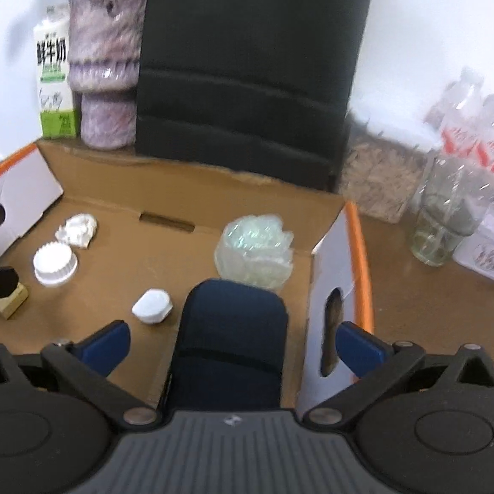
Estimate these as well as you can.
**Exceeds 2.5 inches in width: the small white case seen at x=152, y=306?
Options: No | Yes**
No

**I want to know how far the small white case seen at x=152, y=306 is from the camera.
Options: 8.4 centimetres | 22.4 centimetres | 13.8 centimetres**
22.4 centimetres

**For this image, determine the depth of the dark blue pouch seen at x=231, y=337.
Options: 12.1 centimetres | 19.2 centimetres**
19.2 centimetres

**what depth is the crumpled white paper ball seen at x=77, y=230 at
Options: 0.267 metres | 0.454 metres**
0.267 metres

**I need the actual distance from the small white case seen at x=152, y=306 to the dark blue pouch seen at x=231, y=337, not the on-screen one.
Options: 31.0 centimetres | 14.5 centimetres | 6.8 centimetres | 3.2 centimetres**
6.8 centimetres

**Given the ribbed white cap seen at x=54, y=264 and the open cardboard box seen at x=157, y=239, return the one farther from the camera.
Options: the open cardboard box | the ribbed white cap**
the open cardboard box

